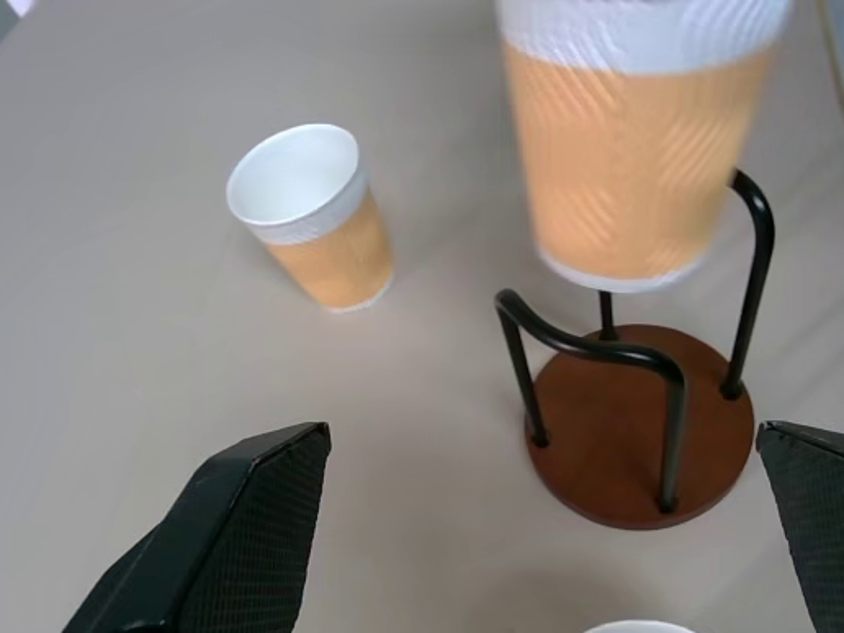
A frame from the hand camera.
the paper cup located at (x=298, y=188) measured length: 0.101 m
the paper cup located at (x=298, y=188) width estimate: 0.064 m
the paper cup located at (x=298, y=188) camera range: 0.353 m
